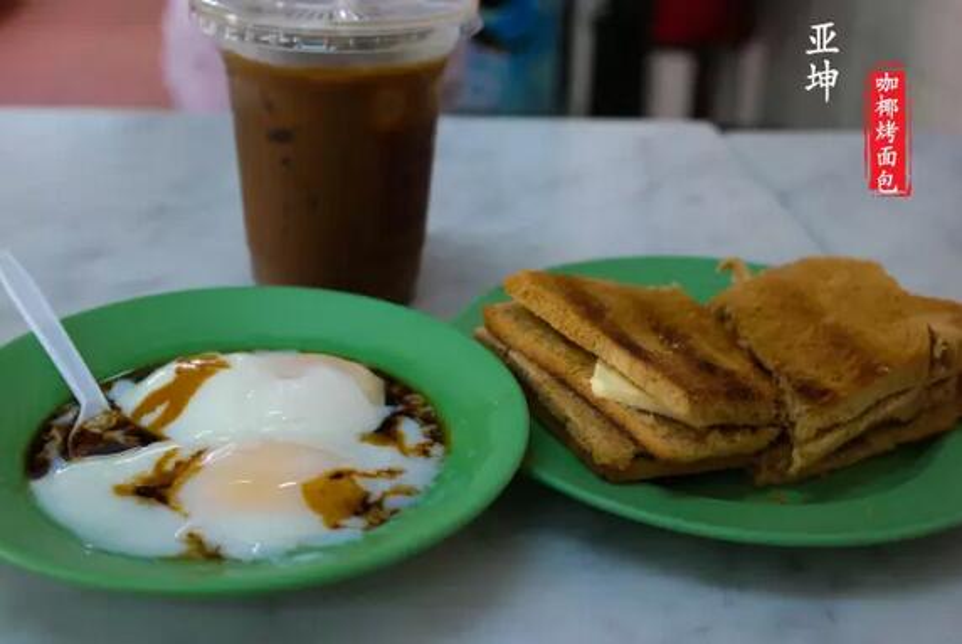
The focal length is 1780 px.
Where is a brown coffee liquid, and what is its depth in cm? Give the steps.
Position in the image: (335, 172)
Opposite edges: (318, 68), (355, 291)
Size in the image = √((355 − 318)² + (291 − 68)²) = 226 px
Real size ≈ 8.2 cm
Depth = focal length × real size ÷ size in the image = 1780 × 8.2 ÷ 226 = 64.6 cm
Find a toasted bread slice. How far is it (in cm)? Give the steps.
Position in the image: (619, 414)
Opposite edges: (485, 316), (757, 451)
Size in the image = √((757 − 485)² + (451 − 316)²) = 304 px
Real size ≈ 9.4 cm
Depth = focal length × real size ÷ size in the image = 1780 × 9.4 ÷ 304 = 55.0 cm
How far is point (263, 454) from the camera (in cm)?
52.2
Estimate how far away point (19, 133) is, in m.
0.892
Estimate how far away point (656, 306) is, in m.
0.603
